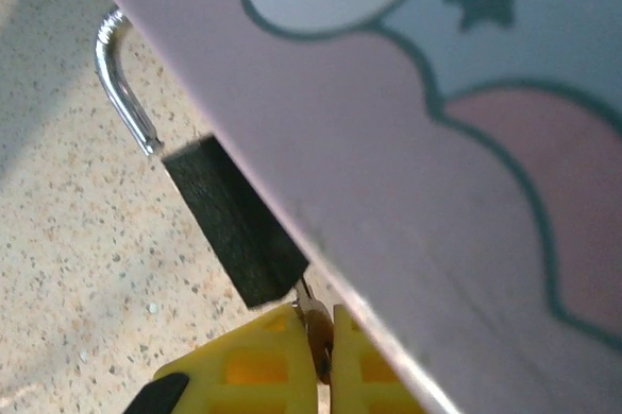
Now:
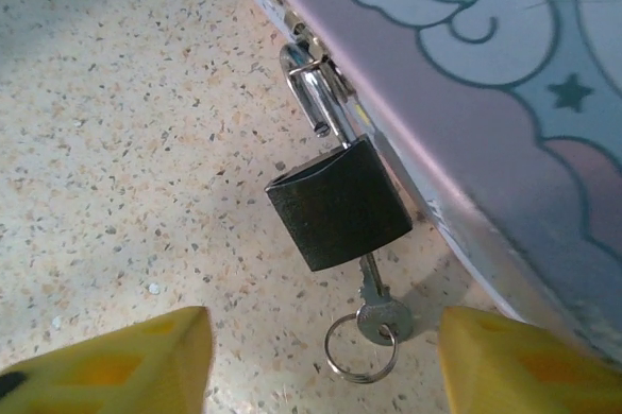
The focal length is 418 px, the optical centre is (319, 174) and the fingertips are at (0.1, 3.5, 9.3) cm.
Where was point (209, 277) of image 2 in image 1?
[197, 286]
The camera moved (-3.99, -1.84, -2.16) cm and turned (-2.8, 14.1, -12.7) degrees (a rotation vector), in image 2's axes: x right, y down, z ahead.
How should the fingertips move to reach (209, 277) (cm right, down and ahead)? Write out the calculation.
Match in image 1: (197, 286)
Lens distortion: small
Corrected for the turn = (197, 286) rotated by (2.8, -14.1, 12.7) degrees = (54, 232)
Shift in x = 54 − 209 = -155 px
Pixels from centre = 54 − 319 = -265 px
Depth = (focal length × move right − pixels from centre × move ahead) ÷ shift = (418 × (-3.99) − (-265) × (-2.16)) ÷ (-155) = (-1667.82 − 572.4) ÷ (-155) = -2240.22 ÷ (-155) = 14.5 cm
Right of the camera = (x − centre x) × depth ÷ focal length = (209 − 319) × 14.5 ÷ 418 = -3.8 cm
Down from the camera = (y − centre y) × depth ÷ focal length = (277 − 174) × 14.5 ÷ 418 = 3.6 cm
Offset = (right, down, depth) − fingertips = (-3.8, 3.6, 14.5) − (0.1, 3.5, 9.3) = (-3.9, 0.1, 5.2) cm
Would closing now pinch that exact spot? no
